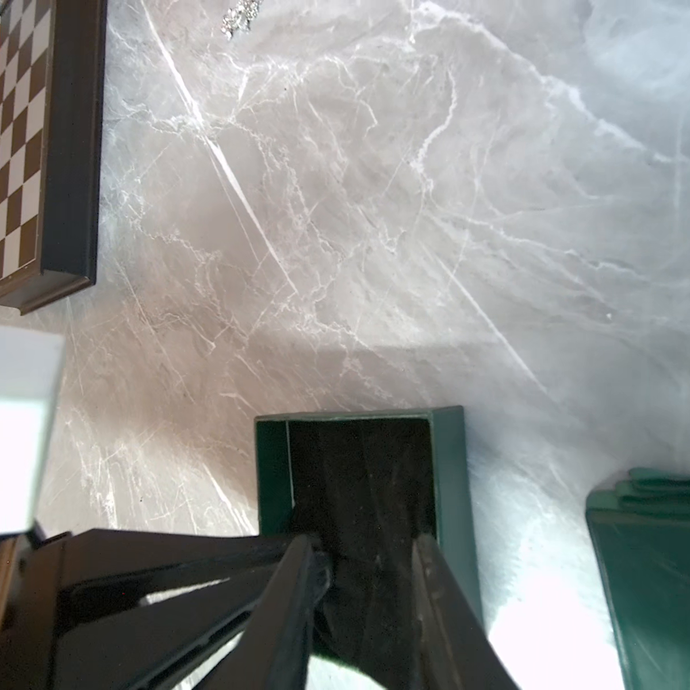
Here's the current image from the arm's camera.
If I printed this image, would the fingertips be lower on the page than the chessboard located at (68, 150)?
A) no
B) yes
B) yes

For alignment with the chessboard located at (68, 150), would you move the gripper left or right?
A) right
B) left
B) left

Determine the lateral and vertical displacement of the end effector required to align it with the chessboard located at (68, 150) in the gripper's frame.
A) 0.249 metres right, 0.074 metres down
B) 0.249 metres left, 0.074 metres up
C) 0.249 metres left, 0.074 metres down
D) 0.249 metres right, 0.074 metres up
B) 0.249 metres left, 0.074 metres up

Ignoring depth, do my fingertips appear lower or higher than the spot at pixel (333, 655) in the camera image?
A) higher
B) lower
A) higher

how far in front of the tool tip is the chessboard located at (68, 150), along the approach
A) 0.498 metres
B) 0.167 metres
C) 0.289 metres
C) 0.289 metres

